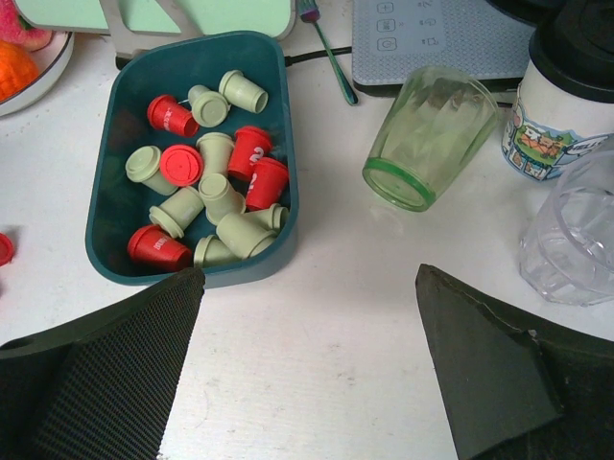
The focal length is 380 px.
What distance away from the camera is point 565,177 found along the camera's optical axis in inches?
8.84

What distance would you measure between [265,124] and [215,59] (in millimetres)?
79

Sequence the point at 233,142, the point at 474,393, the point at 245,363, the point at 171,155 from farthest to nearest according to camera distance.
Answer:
the point at 233,142, the point at 171,155, the point at 245,363, the point at 474,393

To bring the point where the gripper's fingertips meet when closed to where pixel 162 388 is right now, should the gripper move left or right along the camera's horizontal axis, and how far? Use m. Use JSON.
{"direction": "left", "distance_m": 0.038}

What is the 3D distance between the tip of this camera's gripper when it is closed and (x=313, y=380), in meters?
0.156

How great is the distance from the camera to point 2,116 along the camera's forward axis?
1.377 ft

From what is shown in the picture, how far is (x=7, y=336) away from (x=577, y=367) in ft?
1.348

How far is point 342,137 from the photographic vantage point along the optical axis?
36.6 centimetres

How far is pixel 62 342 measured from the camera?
75 mm

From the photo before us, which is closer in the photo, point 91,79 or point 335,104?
point 335,104

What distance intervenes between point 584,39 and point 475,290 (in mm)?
205

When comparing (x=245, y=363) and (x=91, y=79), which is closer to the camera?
(x=245, y=363)

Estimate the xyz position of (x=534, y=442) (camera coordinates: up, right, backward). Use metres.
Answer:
(-0.042, 0.045, -0.075)

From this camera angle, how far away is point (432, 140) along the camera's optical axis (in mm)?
273

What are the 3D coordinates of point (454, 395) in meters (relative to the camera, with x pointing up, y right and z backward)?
(-0.049, 0.043, -0.112)

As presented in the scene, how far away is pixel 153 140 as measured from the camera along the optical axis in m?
0.387

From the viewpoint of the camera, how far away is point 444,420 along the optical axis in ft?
0.831

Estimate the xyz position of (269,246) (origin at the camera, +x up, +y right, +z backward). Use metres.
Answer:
(-0.010, -0.028, -0.256)

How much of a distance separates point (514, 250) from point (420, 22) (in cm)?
22.7

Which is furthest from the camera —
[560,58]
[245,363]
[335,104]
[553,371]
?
[335,104]

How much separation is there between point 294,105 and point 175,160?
139 millimetres

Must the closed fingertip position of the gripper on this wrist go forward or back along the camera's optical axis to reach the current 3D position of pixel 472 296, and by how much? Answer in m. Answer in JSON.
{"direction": "back", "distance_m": 0.041}

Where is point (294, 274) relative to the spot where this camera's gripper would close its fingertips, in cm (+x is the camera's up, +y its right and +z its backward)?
(-1.7, -0.7, -16.3)

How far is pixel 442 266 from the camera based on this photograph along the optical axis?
298 millimetres

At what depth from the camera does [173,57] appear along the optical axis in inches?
14.38

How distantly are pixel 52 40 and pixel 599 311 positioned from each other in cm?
65.0

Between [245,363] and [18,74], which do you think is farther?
[18,74]
